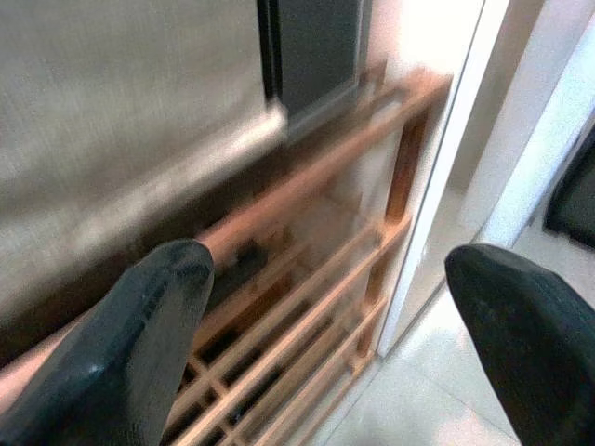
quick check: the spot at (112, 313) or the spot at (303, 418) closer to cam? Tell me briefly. Should be the spot at (112, 313).
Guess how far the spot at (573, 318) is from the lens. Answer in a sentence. The camera is 6.1 cm from the spot at (573, 318).
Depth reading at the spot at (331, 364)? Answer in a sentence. The depth is 58.9 cm.
